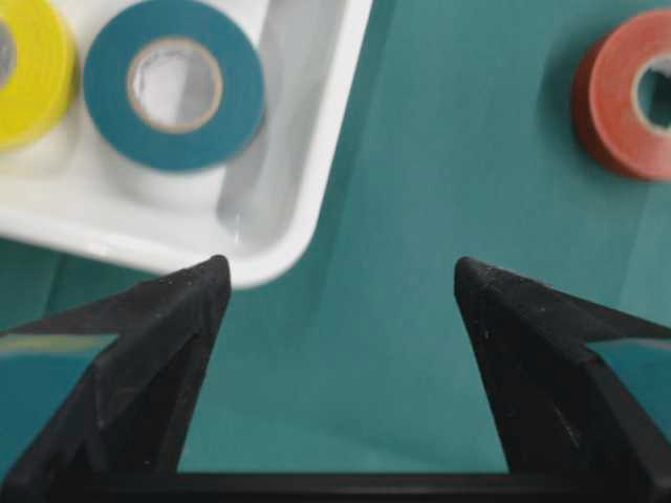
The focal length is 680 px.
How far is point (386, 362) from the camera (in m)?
0.299
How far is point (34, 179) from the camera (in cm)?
28.3
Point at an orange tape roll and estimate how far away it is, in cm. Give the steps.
Pixel: (613, 128)
Edge pixels: (621, 25), (621, 173)
Span in pixels = 173 - 25 = 148 px
Actual span: about 6.4 cm
Depth = focal length * actual span / span in pixels = 680 * 6.4 / 148 = 29.4 cm
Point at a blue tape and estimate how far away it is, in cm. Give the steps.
Pixel: (152, 20)
Edge pixels: (84, 85), (263, 85)
Span in pixels = 263 - 84 = 179 px
Actual span: about 7.0 cm
Depth = focal length * actual span / span in pixels = 680 * 7.0 / 179 = 26.6 cm
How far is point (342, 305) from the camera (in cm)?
29.7
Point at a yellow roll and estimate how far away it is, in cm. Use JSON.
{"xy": [38, 84], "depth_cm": 26.6}
